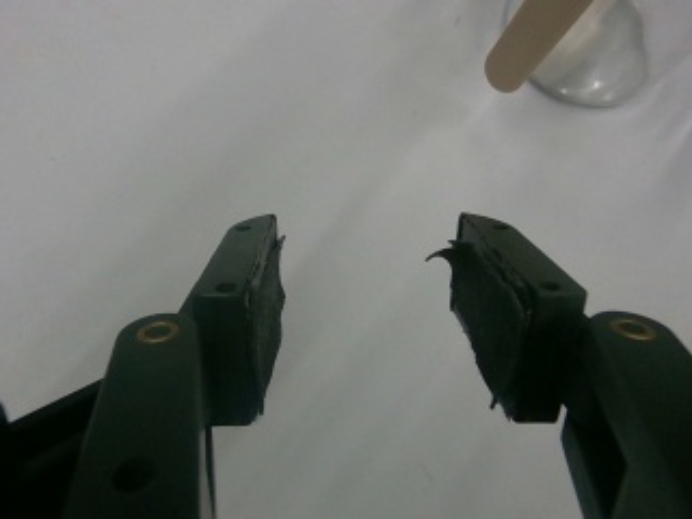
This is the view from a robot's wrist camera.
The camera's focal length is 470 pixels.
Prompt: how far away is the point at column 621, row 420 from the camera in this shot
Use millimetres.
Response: ~61 mm

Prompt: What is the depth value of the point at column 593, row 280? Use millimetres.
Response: ~197 mm

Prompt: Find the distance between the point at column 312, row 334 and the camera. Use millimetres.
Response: ~177 mm

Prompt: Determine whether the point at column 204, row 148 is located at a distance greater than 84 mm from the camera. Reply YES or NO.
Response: YES

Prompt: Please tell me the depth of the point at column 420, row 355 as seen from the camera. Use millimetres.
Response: ~180 mm

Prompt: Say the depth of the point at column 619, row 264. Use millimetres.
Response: ~200 mm

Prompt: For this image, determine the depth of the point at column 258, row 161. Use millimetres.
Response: ~192 mm

